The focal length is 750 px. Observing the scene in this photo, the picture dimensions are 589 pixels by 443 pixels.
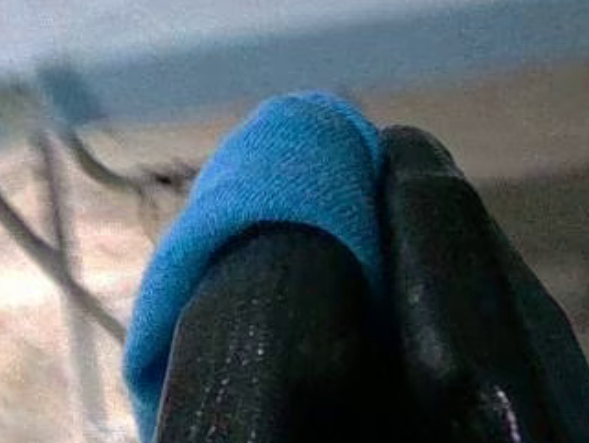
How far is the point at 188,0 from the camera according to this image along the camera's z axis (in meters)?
0.401

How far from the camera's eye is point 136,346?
7.5 cm

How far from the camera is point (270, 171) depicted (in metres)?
0.074

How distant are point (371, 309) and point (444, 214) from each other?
0.012 m

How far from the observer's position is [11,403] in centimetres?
114.9

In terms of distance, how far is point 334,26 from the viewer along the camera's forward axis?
14.80 inches

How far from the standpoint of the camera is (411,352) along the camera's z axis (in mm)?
63

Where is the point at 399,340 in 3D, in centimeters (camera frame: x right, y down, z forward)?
(0.9, 1.0, 6.6)

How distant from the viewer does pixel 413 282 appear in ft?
0.216

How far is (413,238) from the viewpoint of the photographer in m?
0.070

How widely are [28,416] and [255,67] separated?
0.903 meters

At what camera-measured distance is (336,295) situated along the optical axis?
64 millimetres

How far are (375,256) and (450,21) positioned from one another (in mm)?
333

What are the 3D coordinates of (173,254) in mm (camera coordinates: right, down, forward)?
(-12, 3, 73)

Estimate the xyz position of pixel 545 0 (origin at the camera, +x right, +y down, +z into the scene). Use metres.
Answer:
(0.129, -0.113, 0.374)

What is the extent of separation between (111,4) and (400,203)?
0.376m

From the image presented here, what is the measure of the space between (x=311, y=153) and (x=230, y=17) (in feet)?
1.029
